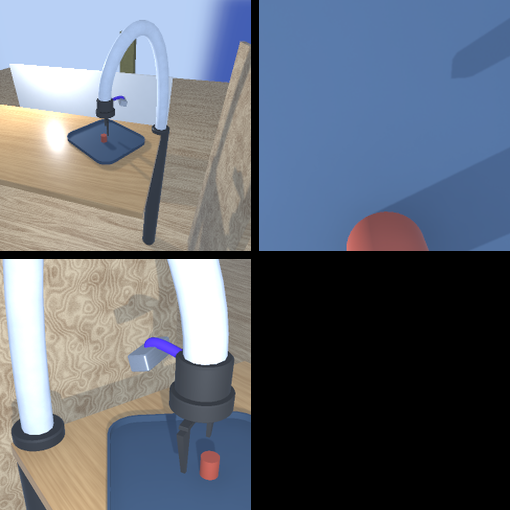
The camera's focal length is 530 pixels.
The distance between the lens and the tray seen at (333, 108) is seventeen centimetres.
The distance separating the spot at pixel (279, 194) and the tray seen at (333, 108) is roughly four centimetres.
From the lens, the spot at pixel (290, 124) is about seventeen centimetres away.
